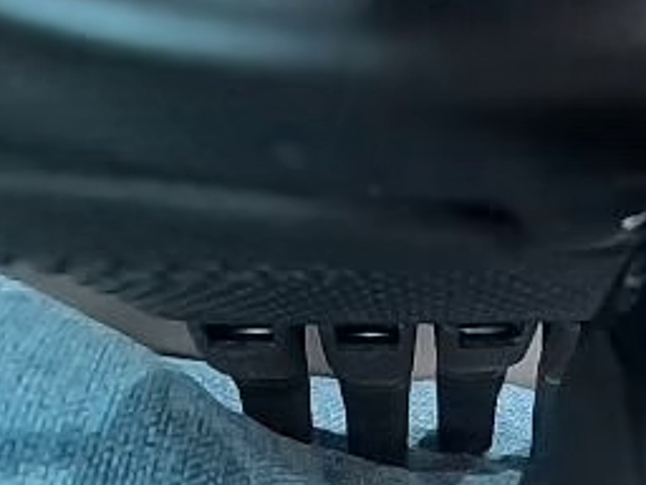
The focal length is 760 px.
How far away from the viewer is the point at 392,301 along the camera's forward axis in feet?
0.306

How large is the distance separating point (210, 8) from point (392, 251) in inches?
1.18

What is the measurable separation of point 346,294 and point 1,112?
0.130 feet

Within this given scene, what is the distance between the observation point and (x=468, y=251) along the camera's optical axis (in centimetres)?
7.9

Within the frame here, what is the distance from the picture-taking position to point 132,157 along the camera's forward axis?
0.237 ft

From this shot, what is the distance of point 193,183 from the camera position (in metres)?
0.074

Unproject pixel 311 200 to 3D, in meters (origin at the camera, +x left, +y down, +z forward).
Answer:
(0.001, -0.004, 0.073)

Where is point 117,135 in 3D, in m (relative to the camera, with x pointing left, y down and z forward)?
(0.017, -0.008, 0.070)

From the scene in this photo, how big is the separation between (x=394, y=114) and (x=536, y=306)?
1.48 inches

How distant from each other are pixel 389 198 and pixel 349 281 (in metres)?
0.020

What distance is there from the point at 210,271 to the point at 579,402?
0.043 metres

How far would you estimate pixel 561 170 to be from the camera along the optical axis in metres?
0.064

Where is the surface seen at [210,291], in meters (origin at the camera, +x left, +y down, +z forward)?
(0.013, 0.006, 0.095)

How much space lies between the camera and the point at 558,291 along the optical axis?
85 millimetres

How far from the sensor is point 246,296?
9.5 centimetres

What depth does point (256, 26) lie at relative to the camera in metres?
0.059

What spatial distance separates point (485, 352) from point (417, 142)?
56mm

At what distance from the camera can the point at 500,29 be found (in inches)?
2.22
